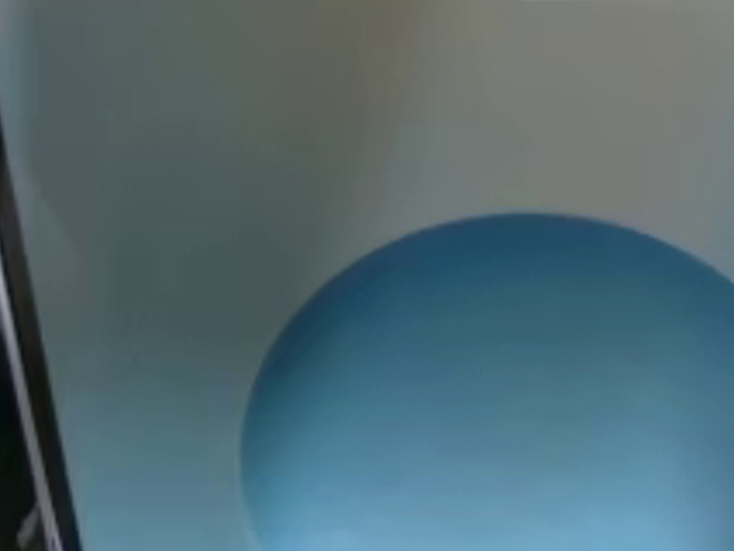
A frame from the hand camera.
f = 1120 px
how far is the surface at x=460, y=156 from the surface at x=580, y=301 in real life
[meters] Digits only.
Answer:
0.012
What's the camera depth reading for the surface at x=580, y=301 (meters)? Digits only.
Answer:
0.071
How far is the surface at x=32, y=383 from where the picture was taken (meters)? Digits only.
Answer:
0.079
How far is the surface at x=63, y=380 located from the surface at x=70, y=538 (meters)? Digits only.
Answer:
0.012
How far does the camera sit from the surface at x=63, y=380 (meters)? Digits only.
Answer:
0.079
